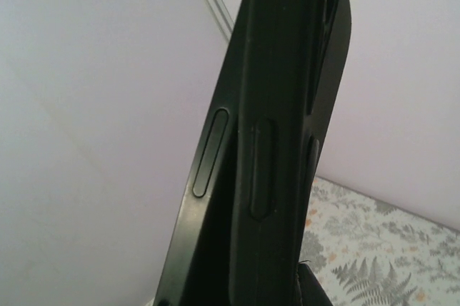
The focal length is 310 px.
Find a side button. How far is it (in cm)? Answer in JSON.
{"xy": [220, 119], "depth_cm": 6.8}
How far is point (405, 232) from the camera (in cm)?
58.4
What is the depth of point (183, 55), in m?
0.729
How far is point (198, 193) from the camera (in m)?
0.067
